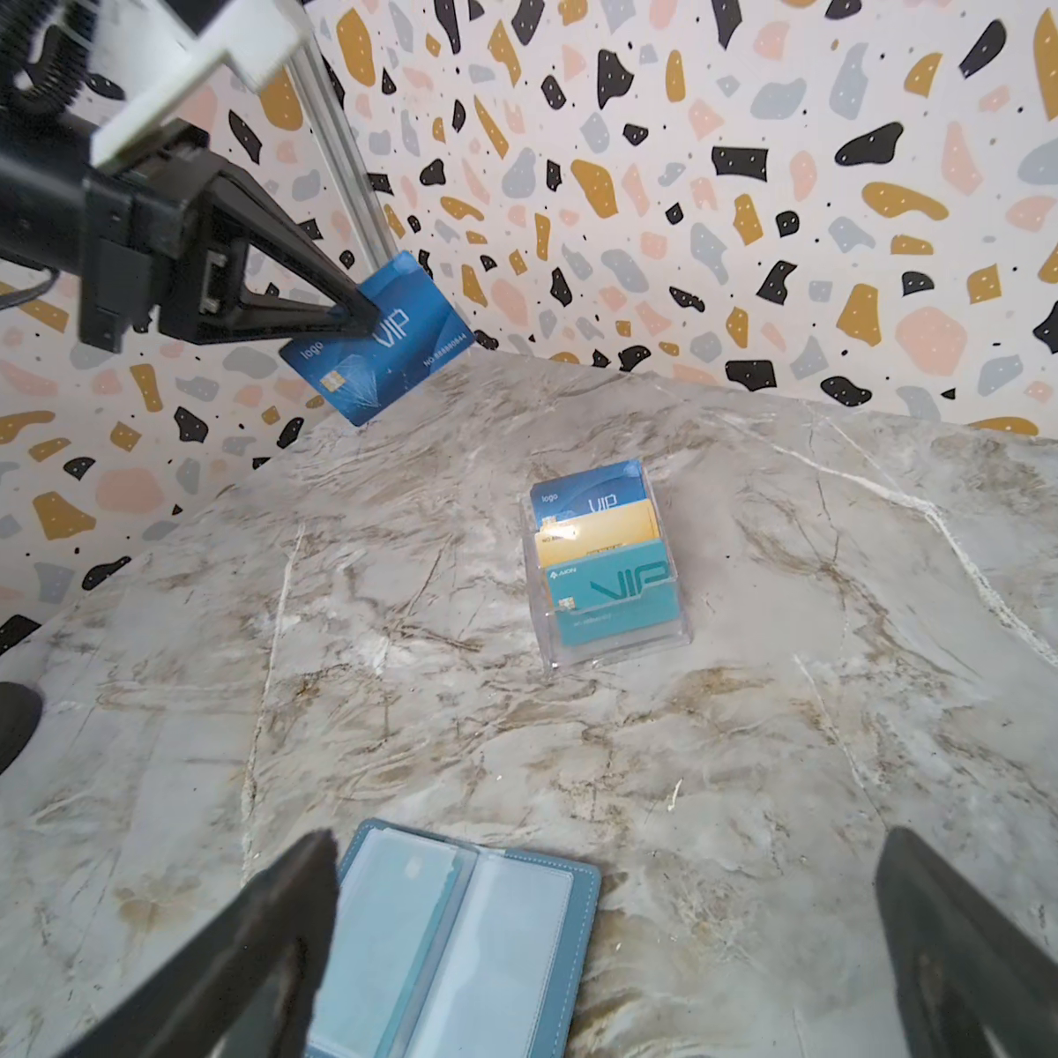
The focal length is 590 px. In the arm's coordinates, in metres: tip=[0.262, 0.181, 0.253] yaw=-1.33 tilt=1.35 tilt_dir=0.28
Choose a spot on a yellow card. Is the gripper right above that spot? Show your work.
Yellow card: at (599, 532)
Where the gripper would land: below the picture
Offset right in the picture ≈ -0.033 m
Offset up in the picture ≈ 0.288 m
Picture right, in the arm's axes = (cos(yaw), sin(yaw)) = (cos(-1.33), sin(-1.33)) = (0.238, -0.971)
Picture up, in the arm's axes = (-sin(yaw), cos(yaw)) = (0.971, 0.238)
Move = offset right × picture right + offset up × picture up = -0.033 × (0.238, -0.971) + 0.288 × (0.971, 0.238) = (0.272, 0.101) m
Goal = tip + move = (0.262, 0.181) + (0.272, 0.101) = (0.534, 0.282) m
Distance to move = √(0.272² + 0.101²) = 0.290 m
Lined up (within 0.02 m)? 0.290 ≥ 0.02, so no
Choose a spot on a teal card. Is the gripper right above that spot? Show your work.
Teal card: at (617, 596)
Where the gripper would land: below the picture
Offset right in the picture ≈ -0.025 m
Offset up in the picture ≈ 0.249 m
Picture right, in the arm's axes = (cos(yaw), sin(yaw)) = (cos(-1.33), sin(-1.33)) = (0.238, -0.971)
Picture up, in the arm's axes = (-sin(yaw), cos(yaw)) = (0.971, 0.238)
Move = offset right × picture right + offset up × picture up = -0.025 × (0.238, -0.971) + 0.249 × (0.971, 0.238) = (0.236, 0.084) m
Goal = tip + move = (0.262, 0.181) + (0.236, 0.084) = (0.498, 0.265) m
Distance to move = √(0.236² + 0.084²) = 0.251 m
Lined up (within 0.02 m)? 0.251 ≥ 0.02, so no
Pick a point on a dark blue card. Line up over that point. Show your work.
Dark blue card: at (361, 380)
Where the gripper would land: below the picture
Offset right in the picture ≈ -0.126 m
Offset up in the picture ≈ 0.240 m
Picture right, in the arm's axes = (cos(yaw), sin(yaw)) = (cos(-1.33), sin(-1.33)) = (0.238, -0.971)
Picture up, in the arm's axes = (-sin(yaw), cos(yaw)) = (0.971, 0.238)
Move = offset right × picture right + offset up × picture up = -0.126 × (0.238, -0.971) + 0.240 × (0.971, 0.238) = (0.203, 0.179) m
Goal = tip + move = (0.262, 0.181) + (0.203, 0.179) = (0.465, 0.360) m
Distance to move = √(0.203² + 0.179²) = 0.271 m
Lined up to begin with (within 0.02 m)? 0.271 ≥ 0.02, so no
